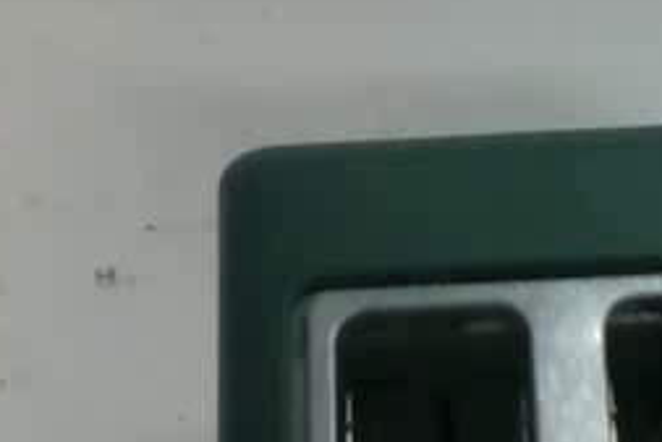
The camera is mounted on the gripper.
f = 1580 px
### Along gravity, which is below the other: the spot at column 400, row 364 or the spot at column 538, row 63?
The spot at column 538, row 63

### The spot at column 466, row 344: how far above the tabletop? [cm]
About 14.4 cm

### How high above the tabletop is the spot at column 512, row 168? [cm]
About 16.0 cm

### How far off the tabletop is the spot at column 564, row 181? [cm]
About 16.1 cm

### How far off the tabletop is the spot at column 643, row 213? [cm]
About 16.1 cm

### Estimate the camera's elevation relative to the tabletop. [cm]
About 42.1 cm

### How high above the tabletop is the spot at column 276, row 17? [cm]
About 0.0 cm

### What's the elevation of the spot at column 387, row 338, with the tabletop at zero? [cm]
About 14.9 cm

